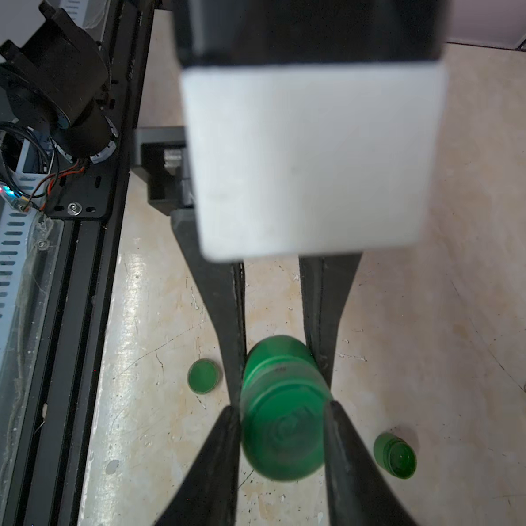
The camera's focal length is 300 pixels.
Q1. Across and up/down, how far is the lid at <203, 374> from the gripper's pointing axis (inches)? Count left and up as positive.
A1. +3.3, -6.6

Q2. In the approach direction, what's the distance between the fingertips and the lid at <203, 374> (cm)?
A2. 17.0

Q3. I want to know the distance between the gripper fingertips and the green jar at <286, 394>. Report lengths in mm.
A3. 8

